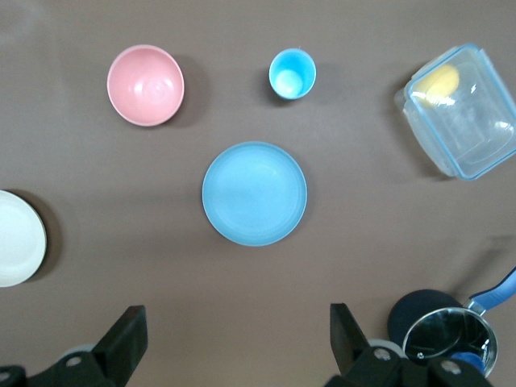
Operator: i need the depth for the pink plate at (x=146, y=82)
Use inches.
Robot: 23.2 inches.
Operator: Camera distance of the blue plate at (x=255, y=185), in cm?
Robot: 61.4 centimetres.
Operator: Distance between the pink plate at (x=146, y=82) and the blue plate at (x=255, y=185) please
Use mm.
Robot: 284 millimetres.
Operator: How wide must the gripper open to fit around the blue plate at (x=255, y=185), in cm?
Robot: 20.2 centimetres.
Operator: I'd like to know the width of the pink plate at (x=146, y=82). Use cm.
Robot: 13.8 centimetres.
